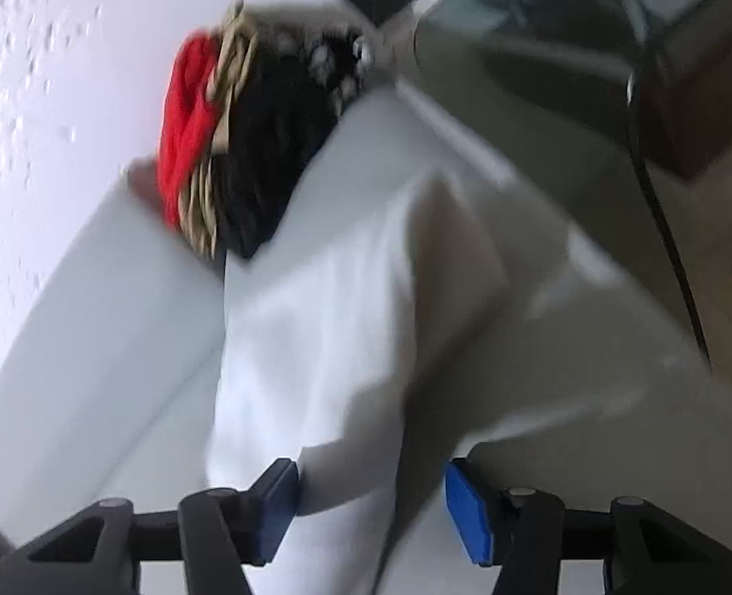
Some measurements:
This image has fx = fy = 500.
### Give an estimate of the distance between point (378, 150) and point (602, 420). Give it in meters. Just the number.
0.255

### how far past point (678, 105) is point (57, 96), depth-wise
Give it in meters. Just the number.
0.246

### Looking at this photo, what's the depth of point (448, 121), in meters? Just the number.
0.342

